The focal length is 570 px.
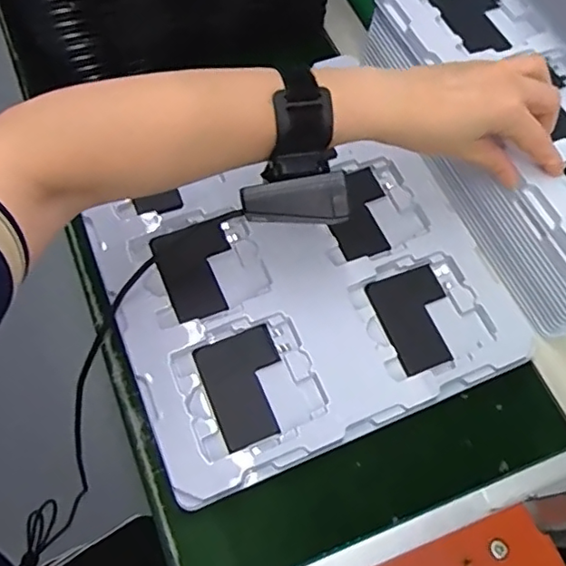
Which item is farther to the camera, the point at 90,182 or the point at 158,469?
the point at 158,469

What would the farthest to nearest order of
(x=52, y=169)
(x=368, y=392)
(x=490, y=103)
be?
1. (x=368, y=392)
2. (x=490, y=103)
3. (x=52, y=169)

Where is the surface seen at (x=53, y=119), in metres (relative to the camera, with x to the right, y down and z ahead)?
(-0.125, -0.089, 0.308)

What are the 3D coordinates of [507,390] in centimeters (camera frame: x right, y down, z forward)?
(16.7, 8.0, 42.2)

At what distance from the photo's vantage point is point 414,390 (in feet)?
1.304

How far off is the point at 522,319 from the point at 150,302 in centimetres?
27.8

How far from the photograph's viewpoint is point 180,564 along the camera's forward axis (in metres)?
0.367

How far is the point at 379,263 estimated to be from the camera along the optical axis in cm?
44.5

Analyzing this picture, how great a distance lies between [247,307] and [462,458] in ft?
0.614

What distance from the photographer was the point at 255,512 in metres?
0.384

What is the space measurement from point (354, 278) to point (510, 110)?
15.9 cm

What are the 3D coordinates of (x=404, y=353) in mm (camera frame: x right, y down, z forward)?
(89, 51, 413)

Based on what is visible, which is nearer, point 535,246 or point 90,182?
point 90,182

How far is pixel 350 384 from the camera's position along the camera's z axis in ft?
1.307

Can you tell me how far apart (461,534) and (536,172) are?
263mm

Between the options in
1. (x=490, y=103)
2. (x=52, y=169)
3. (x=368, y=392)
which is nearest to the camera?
(x=52, y=169)

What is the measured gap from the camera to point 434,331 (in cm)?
42.4

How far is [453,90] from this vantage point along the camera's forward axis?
36.3 cm

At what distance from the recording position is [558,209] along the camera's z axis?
1.313 ft

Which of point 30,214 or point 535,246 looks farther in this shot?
point 535,246

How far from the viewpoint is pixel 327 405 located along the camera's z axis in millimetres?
391

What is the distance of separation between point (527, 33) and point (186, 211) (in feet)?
1.064
